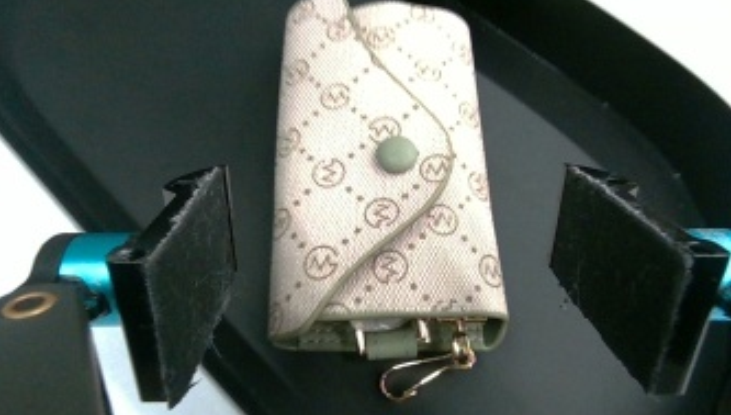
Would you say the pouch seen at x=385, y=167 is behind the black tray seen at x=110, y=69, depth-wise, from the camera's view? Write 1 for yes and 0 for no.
0

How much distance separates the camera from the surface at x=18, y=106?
16.1 centimeters

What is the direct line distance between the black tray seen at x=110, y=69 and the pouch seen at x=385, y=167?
11.6 centimeters

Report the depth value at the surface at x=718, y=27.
20.9 centimeters

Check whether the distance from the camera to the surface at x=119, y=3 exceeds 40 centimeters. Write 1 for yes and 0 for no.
0

